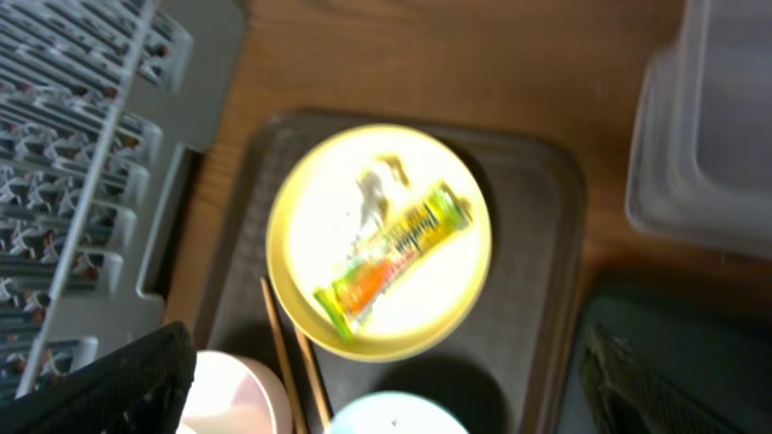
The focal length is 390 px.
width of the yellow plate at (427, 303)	18.5cm.
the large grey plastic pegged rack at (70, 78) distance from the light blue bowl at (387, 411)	50.5cm.
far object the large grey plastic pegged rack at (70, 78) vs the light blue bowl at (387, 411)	The large grey plastic pegged rack.
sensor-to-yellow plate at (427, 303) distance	30.2cm.
